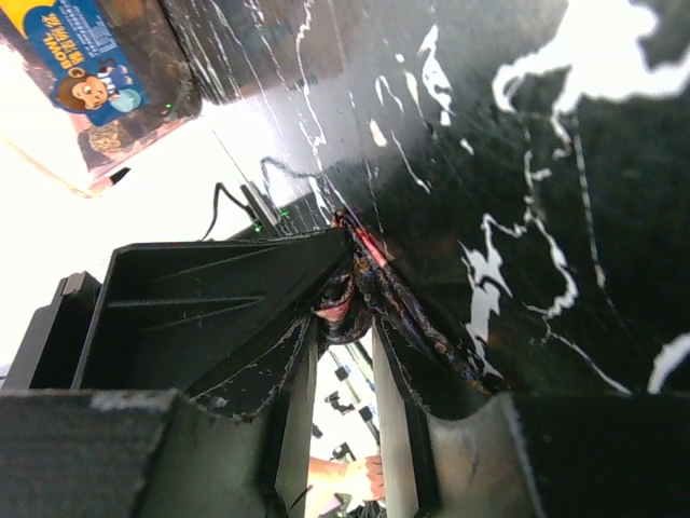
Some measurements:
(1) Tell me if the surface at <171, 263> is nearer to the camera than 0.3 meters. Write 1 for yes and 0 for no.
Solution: 1
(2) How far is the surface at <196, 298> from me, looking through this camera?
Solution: 0.135 meters
